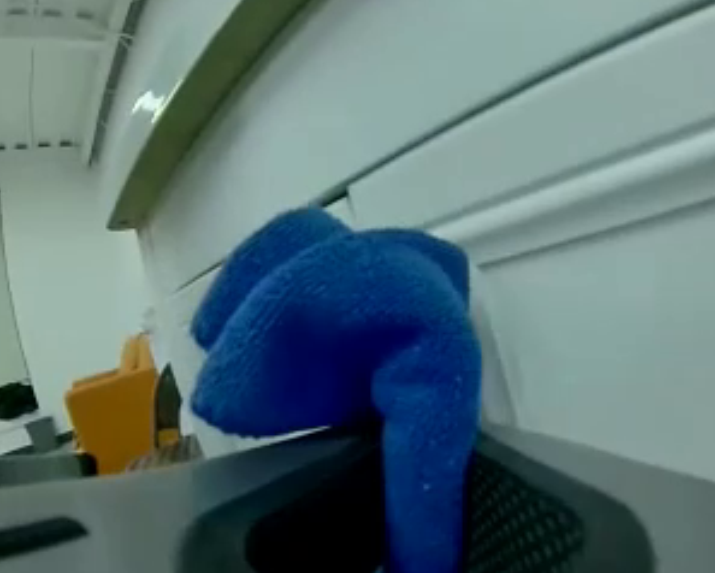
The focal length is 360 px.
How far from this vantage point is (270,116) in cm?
18.3

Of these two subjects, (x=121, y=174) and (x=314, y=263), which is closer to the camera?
(x=314, y=263)

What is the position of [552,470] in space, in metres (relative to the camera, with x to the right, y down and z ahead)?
(0.040, 0.040, 0.067)

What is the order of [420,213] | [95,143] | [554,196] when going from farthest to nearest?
[95,143]
[420,213]
[554,196]

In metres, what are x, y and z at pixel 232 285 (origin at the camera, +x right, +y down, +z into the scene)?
(-0.033, 0.000, 0.097)

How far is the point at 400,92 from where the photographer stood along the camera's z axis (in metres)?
0.125

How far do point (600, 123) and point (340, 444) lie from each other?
0.110 meters

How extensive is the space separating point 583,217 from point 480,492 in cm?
8.2

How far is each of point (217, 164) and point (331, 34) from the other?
0.415ft

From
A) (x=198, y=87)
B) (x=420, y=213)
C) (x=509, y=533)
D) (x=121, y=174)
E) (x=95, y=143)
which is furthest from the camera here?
(x=95, y=143)

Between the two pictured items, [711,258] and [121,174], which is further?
[121,174]

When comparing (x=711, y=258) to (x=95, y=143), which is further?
(x=95, y=143)

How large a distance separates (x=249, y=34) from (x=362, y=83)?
8.1cm

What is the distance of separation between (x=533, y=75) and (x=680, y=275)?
7.5cm

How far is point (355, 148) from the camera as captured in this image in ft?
0.482

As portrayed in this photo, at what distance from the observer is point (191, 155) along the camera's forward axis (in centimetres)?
26.2

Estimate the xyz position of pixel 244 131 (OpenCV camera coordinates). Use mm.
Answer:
(-69, -90, 204)

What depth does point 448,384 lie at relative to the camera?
0.081m

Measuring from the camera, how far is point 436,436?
8.1cm

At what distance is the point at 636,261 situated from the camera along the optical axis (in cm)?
8.6

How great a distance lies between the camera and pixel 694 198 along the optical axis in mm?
70

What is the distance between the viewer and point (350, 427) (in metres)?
0.093
